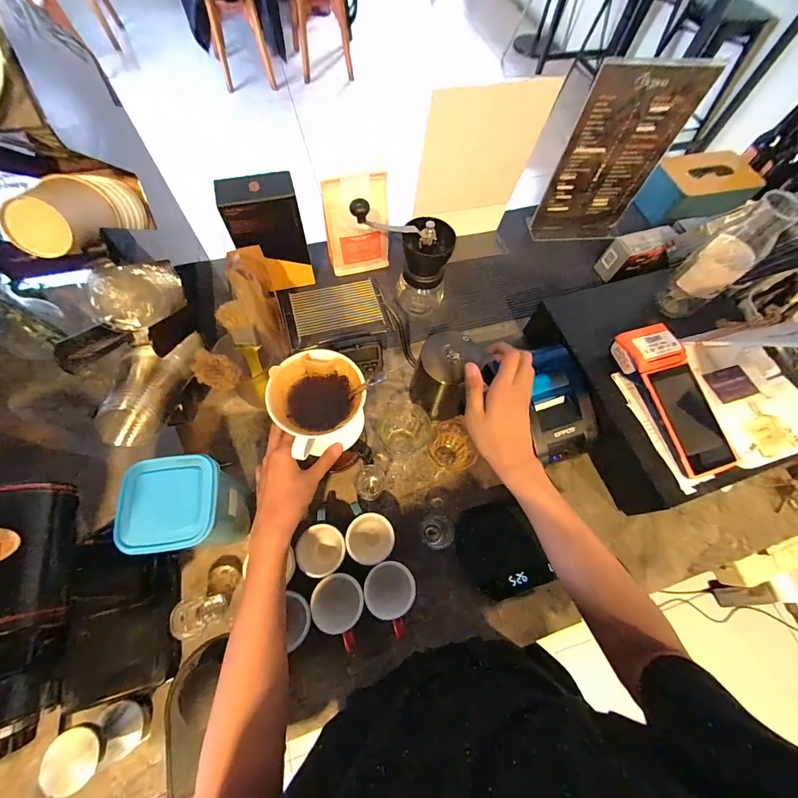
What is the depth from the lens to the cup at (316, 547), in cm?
48.8
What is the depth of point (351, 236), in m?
0.636
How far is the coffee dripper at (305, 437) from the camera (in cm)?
45.0
